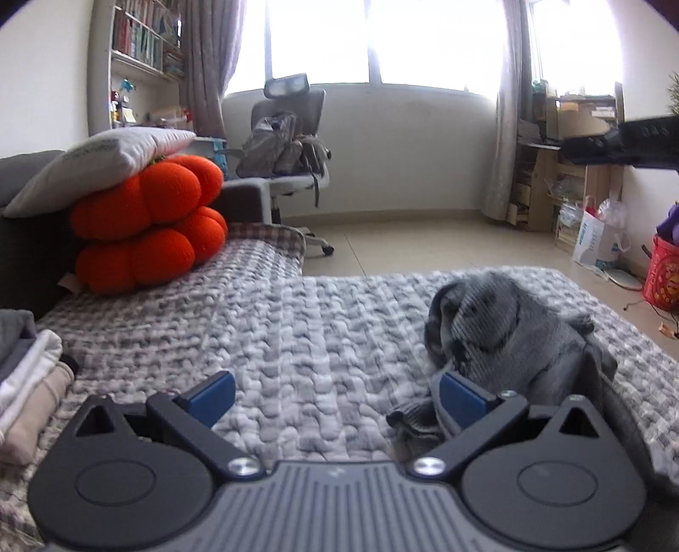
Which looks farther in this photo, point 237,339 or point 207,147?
point 207,147

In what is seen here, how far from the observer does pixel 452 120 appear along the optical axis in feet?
6.943

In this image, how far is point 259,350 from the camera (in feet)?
1.074

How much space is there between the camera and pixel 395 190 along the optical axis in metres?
2.358

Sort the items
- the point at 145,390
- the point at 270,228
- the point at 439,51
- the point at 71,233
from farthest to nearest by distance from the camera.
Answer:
the point at 439,51 > the point at 270,228 > the point at 71,233 > the point at 145,390

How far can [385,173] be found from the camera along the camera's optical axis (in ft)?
7.526

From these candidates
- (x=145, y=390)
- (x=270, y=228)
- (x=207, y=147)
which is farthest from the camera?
(x=207, y=147)

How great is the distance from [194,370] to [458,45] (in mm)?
2890

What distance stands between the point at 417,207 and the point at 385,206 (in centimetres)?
26.2

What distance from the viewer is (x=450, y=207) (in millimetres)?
2441

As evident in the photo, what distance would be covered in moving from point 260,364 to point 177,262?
353 mm

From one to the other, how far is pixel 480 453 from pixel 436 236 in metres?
2.159

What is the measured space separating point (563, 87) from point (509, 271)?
2610mm

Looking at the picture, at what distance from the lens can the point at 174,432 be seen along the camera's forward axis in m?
0.070

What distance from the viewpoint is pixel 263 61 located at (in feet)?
5.944

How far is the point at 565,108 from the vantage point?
1.739 meters

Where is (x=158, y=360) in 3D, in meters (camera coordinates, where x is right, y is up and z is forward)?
(-0.219, -0.075, 0.343)

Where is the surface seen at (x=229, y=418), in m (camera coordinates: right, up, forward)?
(-0.089, -0.099, 0.242)

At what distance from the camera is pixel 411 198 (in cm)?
239.2

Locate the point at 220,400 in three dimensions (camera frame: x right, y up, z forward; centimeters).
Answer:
(-4.7, -4.0, 11.8)

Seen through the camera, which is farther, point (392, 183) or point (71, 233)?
point (392, 183)

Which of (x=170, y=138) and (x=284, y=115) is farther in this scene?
(x=284, y=115)

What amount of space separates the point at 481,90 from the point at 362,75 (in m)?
1.006
